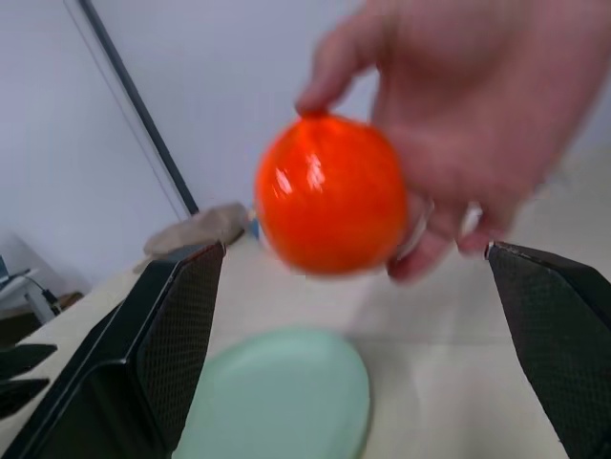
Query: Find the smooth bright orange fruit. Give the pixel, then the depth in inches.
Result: (329, 194), 4.8 in
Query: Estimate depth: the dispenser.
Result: I don't see any dispenser in this image.
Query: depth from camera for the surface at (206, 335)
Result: 3.4 in
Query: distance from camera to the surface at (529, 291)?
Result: 3.3 in
